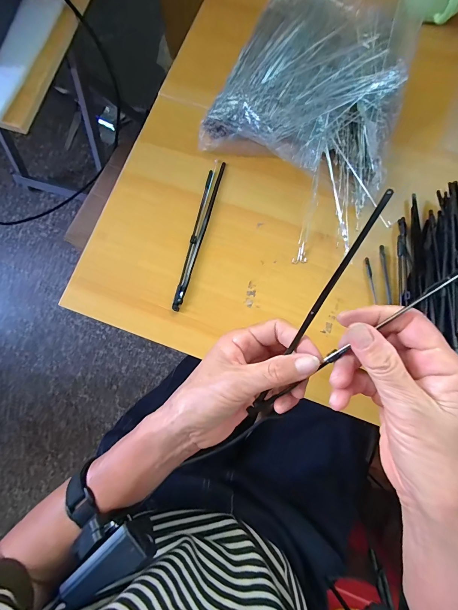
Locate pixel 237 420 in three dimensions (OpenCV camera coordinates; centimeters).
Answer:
(0.7, 9.5, 24.3)

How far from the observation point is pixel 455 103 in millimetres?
366

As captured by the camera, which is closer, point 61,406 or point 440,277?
point 440,277

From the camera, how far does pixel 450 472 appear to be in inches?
6.20

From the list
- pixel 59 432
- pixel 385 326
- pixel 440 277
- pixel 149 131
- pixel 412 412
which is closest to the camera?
pixel 412 412

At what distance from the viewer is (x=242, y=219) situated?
352 millimetres

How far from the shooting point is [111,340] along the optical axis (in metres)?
0.853

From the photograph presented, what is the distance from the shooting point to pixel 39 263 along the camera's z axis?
0.908 meters

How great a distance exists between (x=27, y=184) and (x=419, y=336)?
1.118m

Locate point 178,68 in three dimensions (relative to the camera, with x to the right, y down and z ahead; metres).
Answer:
(-0.066, -0.312, 0.390)

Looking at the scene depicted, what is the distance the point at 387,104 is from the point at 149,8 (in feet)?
2.120

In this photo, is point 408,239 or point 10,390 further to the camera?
point 10,390

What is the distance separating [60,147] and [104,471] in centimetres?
108.7

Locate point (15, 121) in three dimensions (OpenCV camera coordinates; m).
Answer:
(-0.280, -0.241, 0.387)

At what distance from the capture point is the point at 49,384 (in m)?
0.827

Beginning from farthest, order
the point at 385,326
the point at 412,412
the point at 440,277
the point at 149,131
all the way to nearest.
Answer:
the point at 149,131 → the point at 440,277 → the point at 385,326 → the point at 412,412

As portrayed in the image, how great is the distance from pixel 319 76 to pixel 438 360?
1.066ft

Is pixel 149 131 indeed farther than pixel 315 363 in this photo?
Yes

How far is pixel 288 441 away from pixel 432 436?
11.12 inches

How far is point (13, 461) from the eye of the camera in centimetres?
79.4

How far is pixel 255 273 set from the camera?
0.338m

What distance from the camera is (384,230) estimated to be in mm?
335

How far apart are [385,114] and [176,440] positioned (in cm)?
39.9
